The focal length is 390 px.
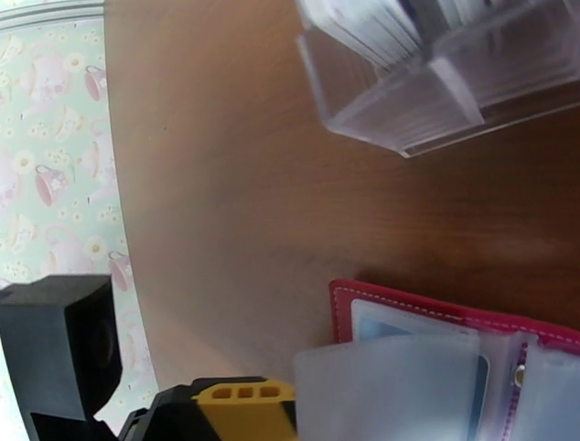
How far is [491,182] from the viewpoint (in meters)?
0.095

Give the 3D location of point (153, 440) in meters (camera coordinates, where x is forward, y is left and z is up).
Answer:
(0.139, 0.058, -0.094)

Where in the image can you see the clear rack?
[450,61]

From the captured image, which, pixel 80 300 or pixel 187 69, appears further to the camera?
pixel 187 69

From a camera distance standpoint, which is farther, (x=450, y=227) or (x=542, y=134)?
(x=450, y=227)

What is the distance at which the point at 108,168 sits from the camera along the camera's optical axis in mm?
559

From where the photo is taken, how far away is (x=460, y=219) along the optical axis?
105 millimetres

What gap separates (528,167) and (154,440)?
171mm

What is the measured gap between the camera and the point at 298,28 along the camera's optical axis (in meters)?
0.146

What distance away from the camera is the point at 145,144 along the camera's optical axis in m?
0.353

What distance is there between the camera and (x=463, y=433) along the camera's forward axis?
9.9cm

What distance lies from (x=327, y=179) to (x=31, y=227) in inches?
20.75

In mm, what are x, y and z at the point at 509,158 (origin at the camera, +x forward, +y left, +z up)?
(88, -58, 18)

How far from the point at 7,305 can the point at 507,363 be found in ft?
0.493

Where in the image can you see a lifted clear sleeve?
(385, 400)

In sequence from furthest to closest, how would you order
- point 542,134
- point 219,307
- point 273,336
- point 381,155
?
point 219,307
point 273,336
point 381,155
point 542,134

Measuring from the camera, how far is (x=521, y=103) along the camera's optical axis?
81 millimetres

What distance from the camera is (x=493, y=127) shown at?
0.091m

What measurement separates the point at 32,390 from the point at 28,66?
0.593 m
